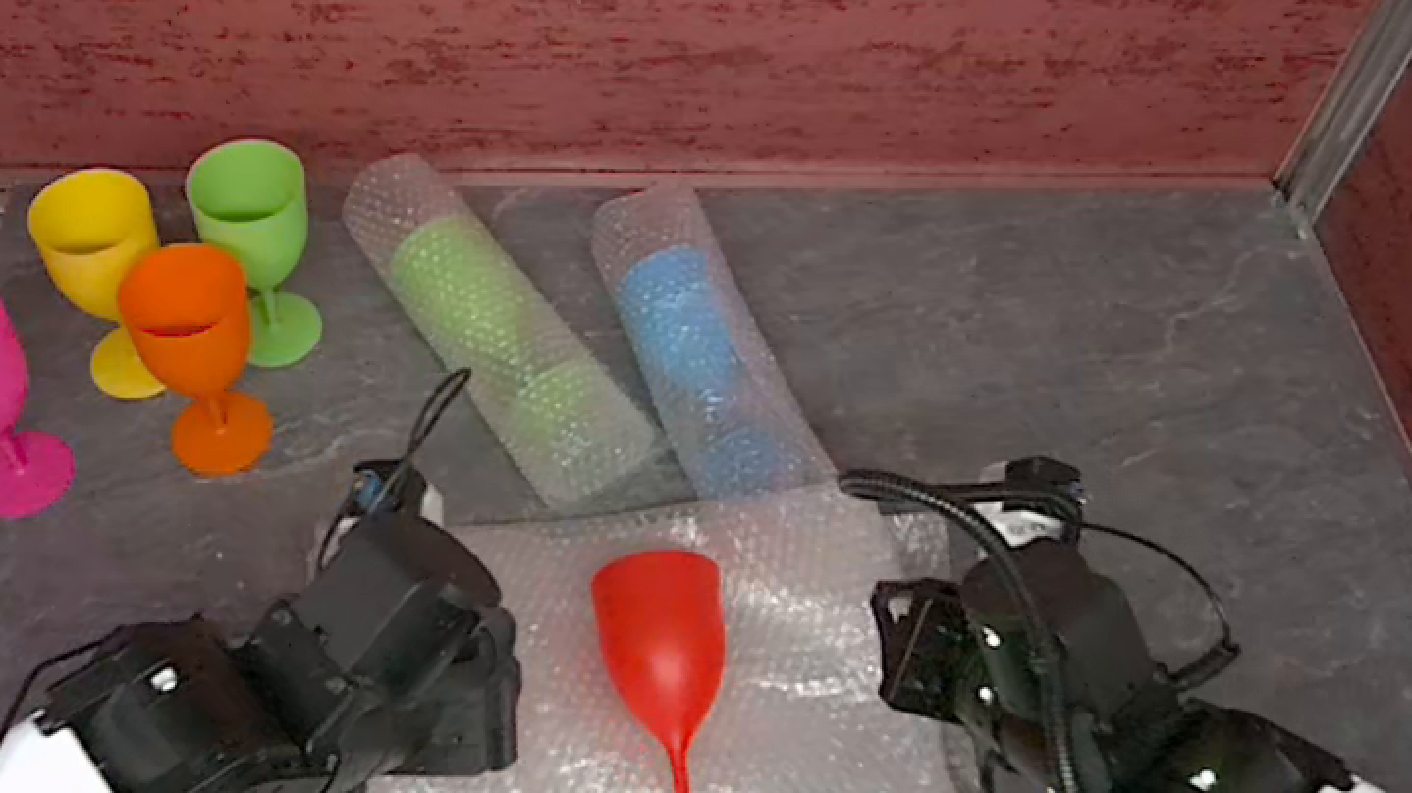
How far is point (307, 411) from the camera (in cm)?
108.7
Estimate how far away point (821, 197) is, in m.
1.230
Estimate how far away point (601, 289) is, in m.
1.128
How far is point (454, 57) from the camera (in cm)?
115.2
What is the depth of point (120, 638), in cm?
54.1
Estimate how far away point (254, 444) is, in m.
1.069
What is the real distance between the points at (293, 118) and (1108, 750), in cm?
83.5
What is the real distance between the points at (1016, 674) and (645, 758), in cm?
31.3
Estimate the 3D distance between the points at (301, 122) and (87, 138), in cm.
19.4
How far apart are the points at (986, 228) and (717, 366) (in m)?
0.336
